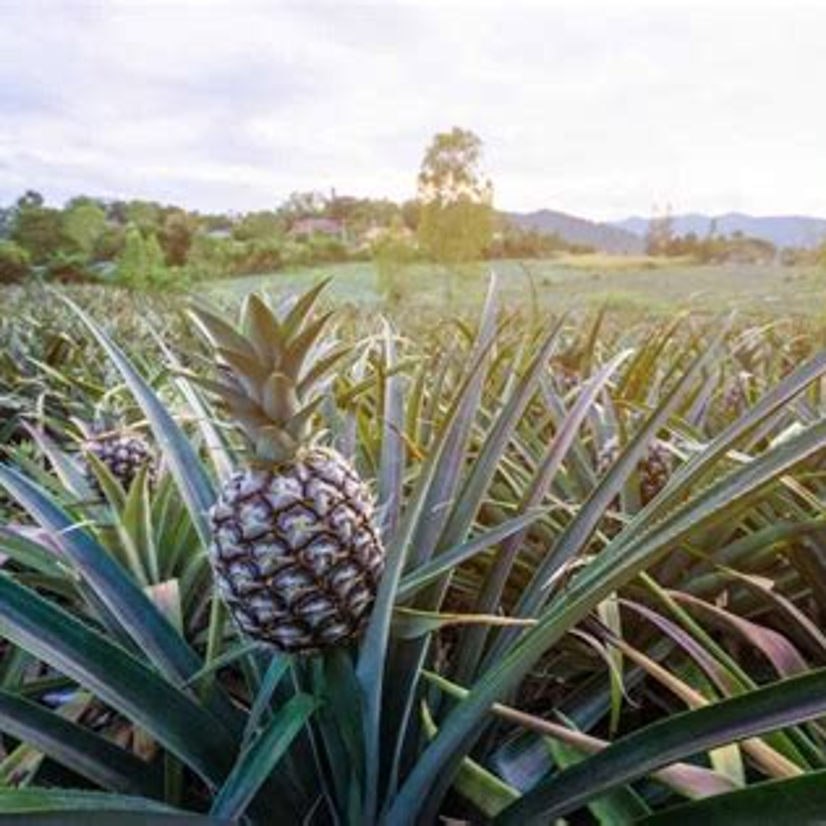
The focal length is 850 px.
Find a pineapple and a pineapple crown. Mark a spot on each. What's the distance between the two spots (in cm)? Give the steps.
Pineapple: pixel (288, 490), depth ≈ 64.7 cm
Pineapple crown: pixel (270, 372), depth ≈ 66.4 cm
Difference in the image plane ≈ 9.3 cm
Depth difference = 66.4 - 64.7 = 1.7 cm
Distance = sqrt(difference in the image plane^2 + depth difference^2) = sqrt(9.3^2 + 1.7^2) = 9.5 cm
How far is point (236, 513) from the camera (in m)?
0.648
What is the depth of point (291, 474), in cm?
65.5
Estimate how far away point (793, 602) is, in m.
0.794
